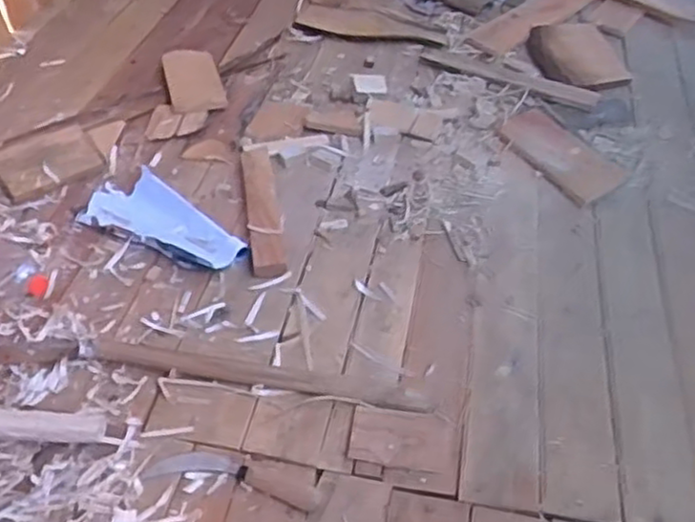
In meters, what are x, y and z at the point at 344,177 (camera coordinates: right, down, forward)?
(-0.006, -0.141, 1.209)

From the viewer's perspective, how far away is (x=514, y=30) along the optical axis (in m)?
1.582

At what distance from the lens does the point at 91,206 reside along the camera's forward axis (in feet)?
3.649

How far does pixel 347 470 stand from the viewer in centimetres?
82.8

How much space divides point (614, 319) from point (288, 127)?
2.097ft

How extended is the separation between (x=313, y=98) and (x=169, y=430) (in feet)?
2.417

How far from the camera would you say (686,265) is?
3.535 ft

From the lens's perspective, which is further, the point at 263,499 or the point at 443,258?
the point at 443,258

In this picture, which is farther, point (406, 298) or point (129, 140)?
point (129, 140)

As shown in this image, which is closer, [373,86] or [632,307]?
[632,307]

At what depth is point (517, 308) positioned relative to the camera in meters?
1.015

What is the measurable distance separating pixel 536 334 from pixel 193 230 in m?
0.522

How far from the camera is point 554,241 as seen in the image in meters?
1.134

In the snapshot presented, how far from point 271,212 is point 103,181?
0.927ft

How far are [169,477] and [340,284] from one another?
14.36 inches

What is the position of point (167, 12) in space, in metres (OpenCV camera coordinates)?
(-0.404, -0.556, 1.614)

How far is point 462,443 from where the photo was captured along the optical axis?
85.8 cm

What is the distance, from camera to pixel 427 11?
1.665 metres

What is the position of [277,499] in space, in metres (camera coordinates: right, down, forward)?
(-0.078, 0.265, 0.797)

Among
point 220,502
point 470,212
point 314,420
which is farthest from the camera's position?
point 470,212

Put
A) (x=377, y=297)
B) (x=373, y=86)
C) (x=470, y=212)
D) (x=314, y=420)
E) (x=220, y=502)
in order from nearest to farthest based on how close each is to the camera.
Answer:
(x=220, y=502)
(x=314, y=420)
(x=377, y=297)
(x=470, y=212)
(x=373, y=86)

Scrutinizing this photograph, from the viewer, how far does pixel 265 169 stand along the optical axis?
1165 mm

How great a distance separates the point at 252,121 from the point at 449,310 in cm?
53.0
